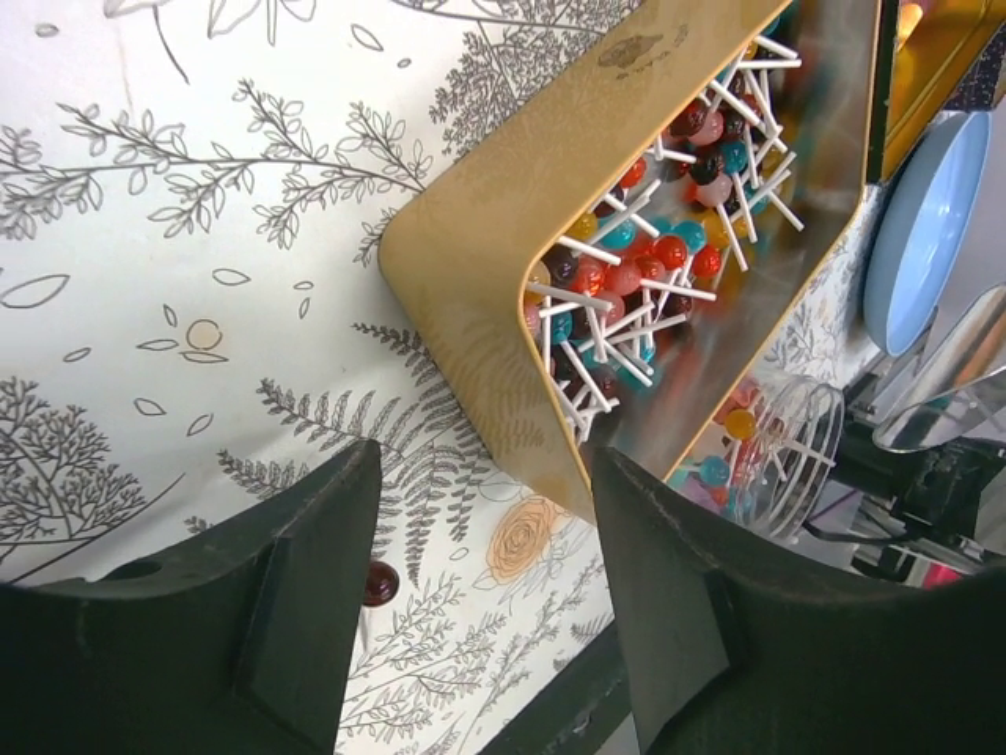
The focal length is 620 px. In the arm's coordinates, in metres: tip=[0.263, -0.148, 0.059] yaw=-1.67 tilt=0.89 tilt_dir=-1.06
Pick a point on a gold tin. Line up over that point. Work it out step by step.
Gold tin: pixel (472, 236)
Going straight down, the gripper lands at: (379, 402)
Error right in the picture ≈ 0.007 m
Error up in the picture ≈ 0.051 m
Picture right, in the arm's axes = (cos(yaw), sin(yaw)) = (cos(-1.67), sin(-1.67)) = (-0.099, -0.995)
Picture up, in the arm's axes = (-sin(yaw), cos(yaw)) = (0.995, -0.099)
Move = error right · picture right + error up · picture up = 0.007 · (-0.099, -0.995) + 0.051 · (0.995, -0.099) = (0.050, -0.012) m
Goal = tip + move = (0.263, -0.148) + (0.050, -0.012) = (0.313, -0.160) m
Length of the move = √(0.050² + (-0.012)²) = 0.051 m
Lined up before moving (within 0.02 m)? 0.051 ≥ 0.02, so no
